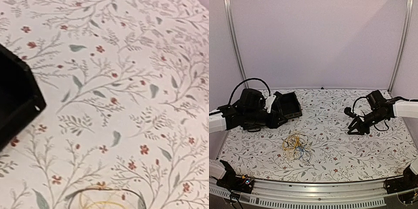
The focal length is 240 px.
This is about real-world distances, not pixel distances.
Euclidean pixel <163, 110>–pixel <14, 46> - 28 cm
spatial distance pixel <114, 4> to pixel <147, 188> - 41 cm
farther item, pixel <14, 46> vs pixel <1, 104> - pixel <14, 46>
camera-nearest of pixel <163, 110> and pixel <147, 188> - pixel <147, 188>
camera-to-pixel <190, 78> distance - 50 cm
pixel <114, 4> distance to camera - 54 cm
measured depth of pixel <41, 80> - 37 cm
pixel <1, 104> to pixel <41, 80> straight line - 8 cm
